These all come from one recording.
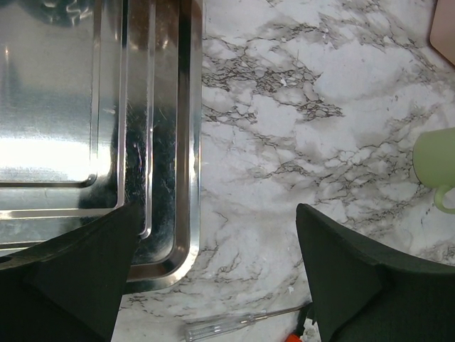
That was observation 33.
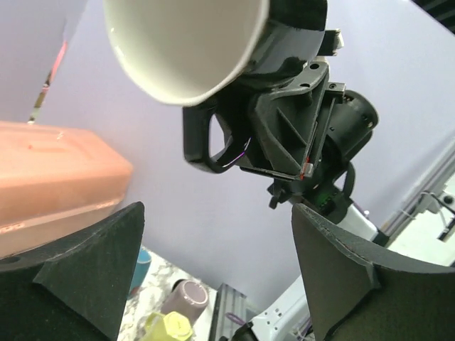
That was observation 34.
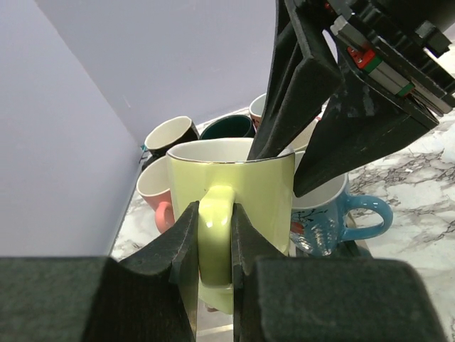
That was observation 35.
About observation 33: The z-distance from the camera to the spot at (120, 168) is 23.2cm.
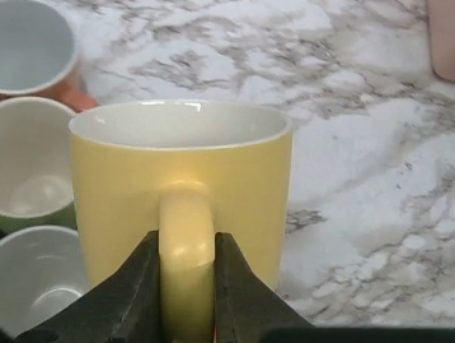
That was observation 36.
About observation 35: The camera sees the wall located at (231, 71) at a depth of 62.0cm.
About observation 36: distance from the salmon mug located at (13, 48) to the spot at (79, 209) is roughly 23.3cm
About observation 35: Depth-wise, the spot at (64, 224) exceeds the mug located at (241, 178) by 29.5cm.
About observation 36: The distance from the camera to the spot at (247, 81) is 47.7cm.
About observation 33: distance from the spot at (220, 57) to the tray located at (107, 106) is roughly 11.7cm
